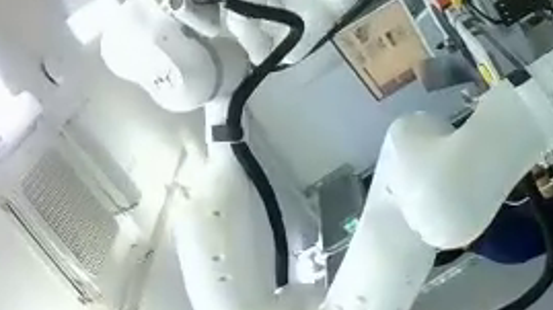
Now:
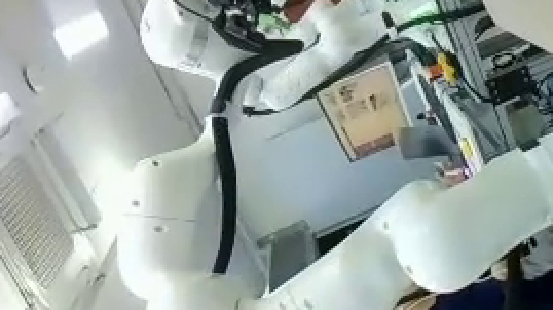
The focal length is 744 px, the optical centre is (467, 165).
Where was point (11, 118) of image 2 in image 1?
[36, 114]
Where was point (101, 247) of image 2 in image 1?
[147, 222]
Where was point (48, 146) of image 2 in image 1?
[77, 135]
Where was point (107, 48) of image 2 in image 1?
hidden
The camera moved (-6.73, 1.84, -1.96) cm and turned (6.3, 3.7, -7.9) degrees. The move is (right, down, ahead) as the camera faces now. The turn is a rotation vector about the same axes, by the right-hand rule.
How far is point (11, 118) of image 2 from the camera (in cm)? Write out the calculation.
In image 1: (36, 114)
Lens distortion: too large to triangulate
Depth ≈ 261.8 cm
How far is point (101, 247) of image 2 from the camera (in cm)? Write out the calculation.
In image 1: (147, 222)
Lens distortion: too large to triangulate
Depth ≈ 307.1 cm
